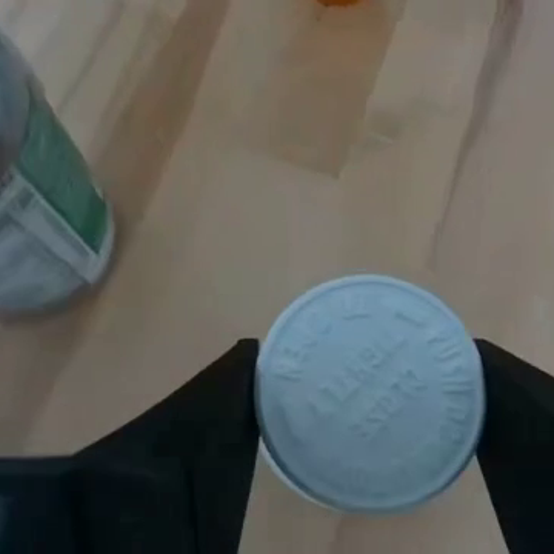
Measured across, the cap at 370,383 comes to 4.2cm.
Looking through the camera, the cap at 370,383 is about 9.2cm away.
